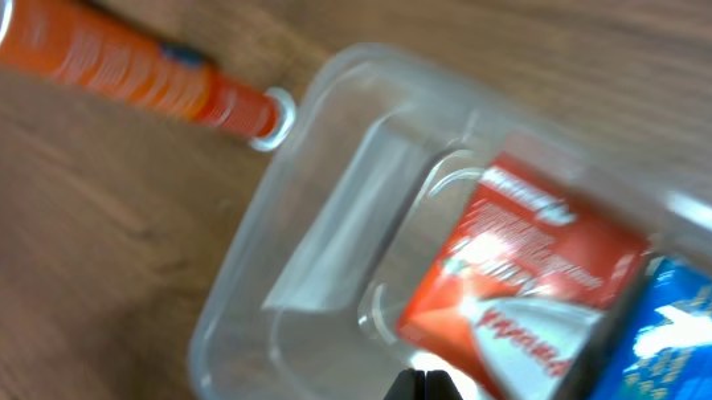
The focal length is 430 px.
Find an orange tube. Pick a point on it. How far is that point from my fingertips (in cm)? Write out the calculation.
Where the fingertips would meet: pixel (416, 394), depth: about 9.5 cm
Orange tube: pixel (64, 41), depth: about 14.0 cm
Forward = object depth - fingertip depth = 14.0 - 9.5 = 4.5 cm
Right of the fingertips: about -11.6 cm
Down from the fingertips: about -9.9 cm
Straight-line distance = sqrt(forward^2 + right^2 + down^2) = sqrt(4.5^2 + (-11.6)^2 + (-9.9)^2) = 15.9 cm
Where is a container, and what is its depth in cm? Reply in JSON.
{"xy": [264, 339], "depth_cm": 17.4}
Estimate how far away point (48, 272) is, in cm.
33.0
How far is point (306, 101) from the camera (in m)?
0.250
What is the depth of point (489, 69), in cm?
21.3
